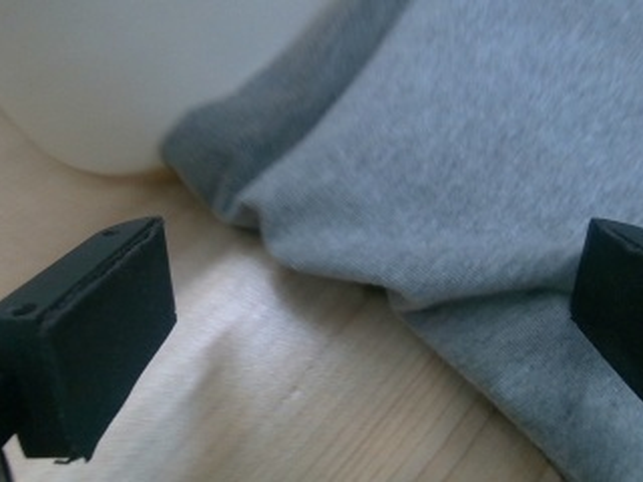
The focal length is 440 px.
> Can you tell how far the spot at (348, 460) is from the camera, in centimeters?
11.6
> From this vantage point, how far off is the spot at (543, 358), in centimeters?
9.3
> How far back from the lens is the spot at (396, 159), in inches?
4.6
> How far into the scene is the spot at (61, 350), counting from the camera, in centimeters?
6.2
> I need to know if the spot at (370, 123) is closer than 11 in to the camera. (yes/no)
yes
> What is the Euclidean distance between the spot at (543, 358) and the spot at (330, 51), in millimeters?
104
